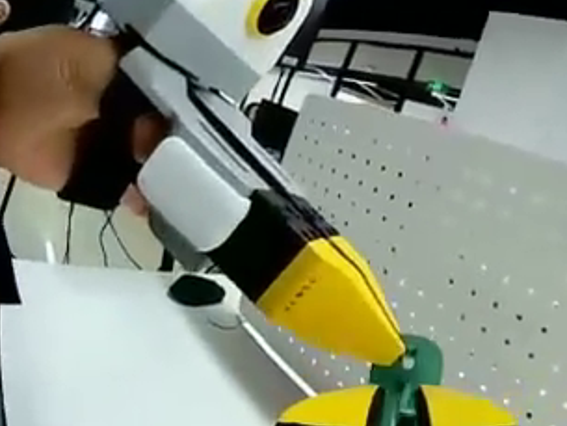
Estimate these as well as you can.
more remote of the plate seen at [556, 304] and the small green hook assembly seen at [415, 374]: plate
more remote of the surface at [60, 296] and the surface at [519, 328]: surface at [60, 296]
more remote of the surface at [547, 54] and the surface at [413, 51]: surface at [413, 51]
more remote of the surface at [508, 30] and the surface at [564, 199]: surface at [508, 30]
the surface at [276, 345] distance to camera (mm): 544
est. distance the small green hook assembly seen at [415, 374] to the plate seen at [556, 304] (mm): 231
